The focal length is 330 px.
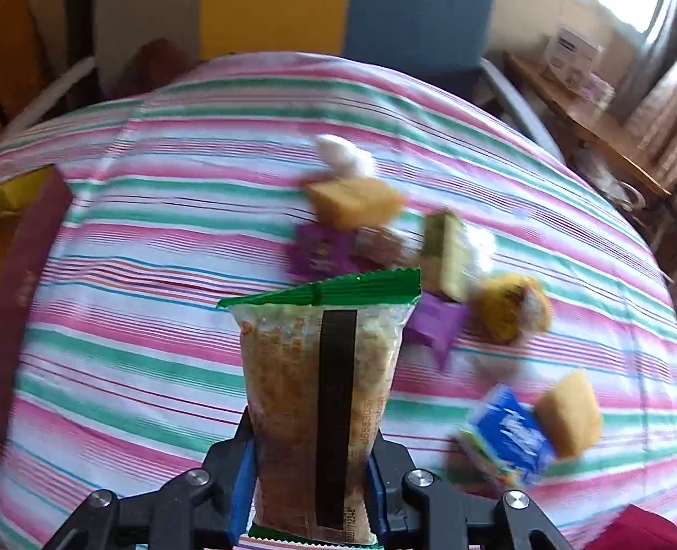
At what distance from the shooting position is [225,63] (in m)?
0.41

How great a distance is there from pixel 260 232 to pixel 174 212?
0.09 meters

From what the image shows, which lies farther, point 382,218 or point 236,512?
point 382,218

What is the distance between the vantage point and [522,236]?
0.33 meters

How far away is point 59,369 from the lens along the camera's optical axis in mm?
189

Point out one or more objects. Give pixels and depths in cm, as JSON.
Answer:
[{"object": "striped tablecloth", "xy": [138, 340], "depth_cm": 21.8}]

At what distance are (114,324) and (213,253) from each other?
0.10 metres

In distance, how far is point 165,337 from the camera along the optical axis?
223mm

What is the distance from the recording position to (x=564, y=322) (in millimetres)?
283

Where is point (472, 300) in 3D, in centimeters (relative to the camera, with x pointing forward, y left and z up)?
(26.6, -11.7, -1.9)

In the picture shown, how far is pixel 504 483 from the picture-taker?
0.17 metres

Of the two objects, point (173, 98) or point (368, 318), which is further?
point (173, 98)

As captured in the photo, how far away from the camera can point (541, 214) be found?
36.3 cm

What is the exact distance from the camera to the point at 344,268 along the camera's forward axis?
0.865 ft

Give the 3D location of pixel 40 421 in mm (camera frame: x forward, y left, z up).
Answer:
(163, 246, -112)

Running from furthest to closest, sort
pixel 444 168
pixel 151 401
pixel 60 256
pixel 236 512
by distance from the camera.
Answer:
pixel 444 168
pixel 60 256
pixel 151 401
pixel 236 512

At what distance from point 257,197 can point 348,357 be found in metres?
0.25

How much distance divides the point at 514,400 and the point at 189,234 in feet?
1.00
